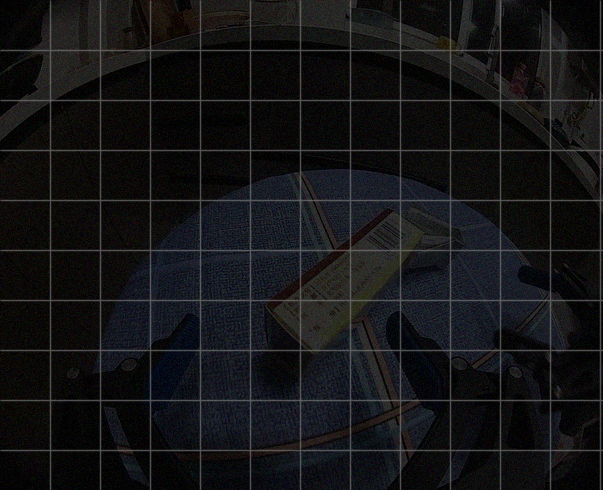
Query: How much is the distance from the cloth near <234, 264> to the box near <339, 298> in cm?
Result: 11.9 centimeters
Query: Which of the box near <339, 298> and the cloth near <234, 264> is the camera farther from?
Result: The cloth
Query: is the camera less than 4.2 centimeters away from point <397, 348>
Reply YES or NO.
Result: NO
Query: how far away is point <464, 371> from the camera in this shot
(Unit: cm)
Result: 5.7 centimeters
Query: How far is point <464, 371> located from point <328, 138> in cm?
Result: 66.5 centimeters
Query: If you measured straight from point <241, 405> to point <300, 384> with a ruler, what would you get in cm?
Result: 4.1 centimeters
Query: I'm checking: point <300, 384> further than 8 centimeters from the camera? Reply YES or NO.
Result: YES
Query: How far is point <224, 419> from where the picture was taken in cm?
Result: 11.4 centimeters
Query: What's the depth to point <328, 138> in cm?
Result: 60.6 centimeters
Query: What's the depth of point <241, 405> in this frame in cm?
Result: 12.1 centimeters
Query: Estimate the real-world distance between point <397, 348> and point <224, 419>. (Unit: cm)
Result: 11.3 centimeters
